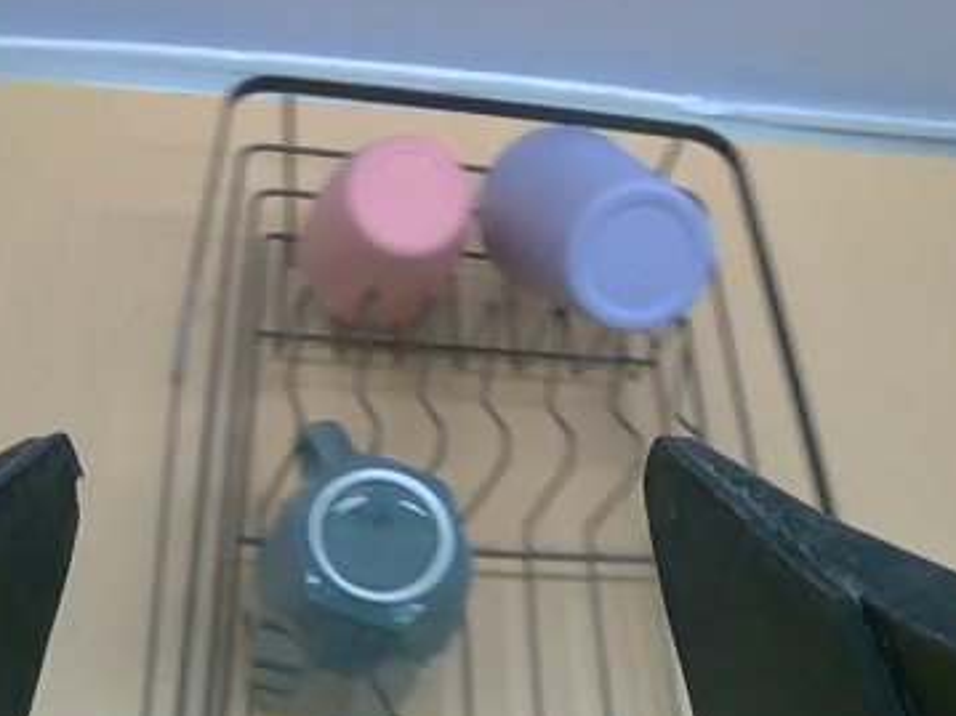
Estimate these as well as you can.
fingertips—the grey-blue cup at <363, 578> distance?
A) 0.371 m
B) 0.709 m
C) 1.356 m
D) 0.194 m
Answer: D
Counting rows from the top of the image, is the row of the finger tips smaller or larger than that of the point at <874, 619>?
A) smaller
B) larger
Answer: A
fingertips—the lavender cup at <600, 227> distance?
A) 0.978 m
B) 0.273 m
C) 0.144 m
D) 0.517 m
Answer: B
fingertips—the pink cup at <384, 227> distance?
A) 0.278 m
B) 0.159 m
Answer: A
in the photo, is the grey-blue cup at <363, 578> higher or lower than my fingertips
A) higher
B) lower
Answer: B
